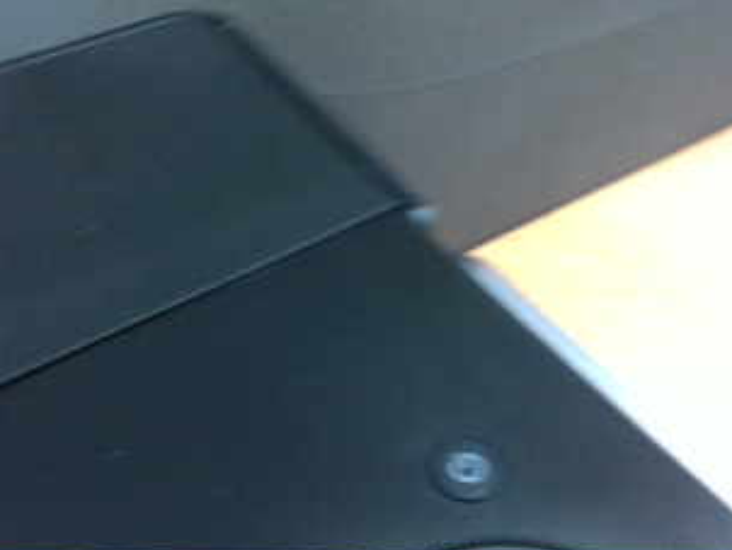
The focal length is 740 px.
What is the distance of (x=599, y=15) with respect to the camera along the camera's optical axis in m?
0.460

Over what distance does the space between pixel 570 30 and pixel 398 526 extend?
405 mm

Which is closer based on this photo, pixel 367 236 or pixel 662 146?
pixel 367 236

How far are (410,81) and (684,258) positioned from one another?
0.295m

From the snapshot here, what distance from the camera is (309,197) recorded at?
0.178 meters

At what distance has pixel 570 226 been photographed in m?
0.615

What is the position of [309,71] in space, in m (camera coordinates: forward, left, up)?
(0.403, 0.031, 0.111)

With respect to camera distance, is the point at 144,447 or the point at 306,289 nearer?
the point at 144,447

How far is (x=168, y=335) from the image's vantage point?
14.9 centimetres

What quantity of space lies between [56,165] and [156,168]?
0.025 m

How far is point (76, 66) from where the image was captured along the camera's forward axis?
0.730 ft

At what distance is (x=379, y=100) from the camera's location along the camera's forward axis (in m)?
0.429

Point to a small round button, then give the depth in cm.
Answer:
(469, 471), 12.5 cm

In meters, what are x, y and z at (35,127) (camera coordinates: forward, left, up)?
(0.202, 0.089, 0.040)

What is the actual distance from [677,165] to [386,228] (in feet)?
1.892

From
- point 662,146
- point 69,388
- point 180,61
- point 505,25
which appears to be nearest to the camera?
point 69,388

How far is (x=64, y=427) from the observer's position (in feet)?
0.442

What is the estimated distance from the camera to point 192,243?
0.168m
